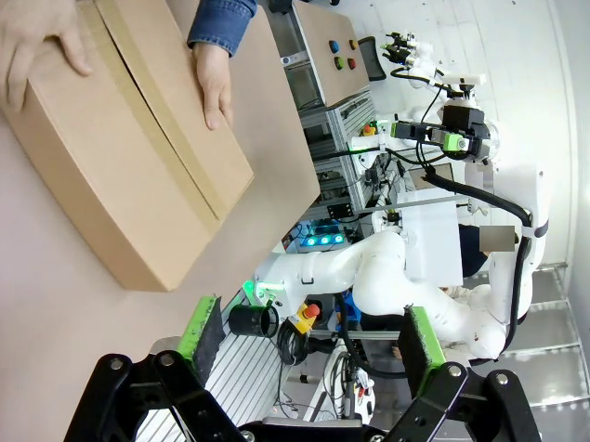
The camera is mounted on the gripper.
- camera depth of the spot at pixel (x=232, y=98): 27.0 inches.
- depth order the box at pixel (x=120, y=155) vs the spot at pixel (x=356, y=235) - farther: The spot at pixel (x=356, y=235).
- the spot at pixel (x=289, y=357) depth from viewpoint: 39.2 inches.
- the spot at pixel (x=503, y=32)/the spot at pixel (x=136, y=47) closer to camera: The spot at pixel (x=136, y=47).
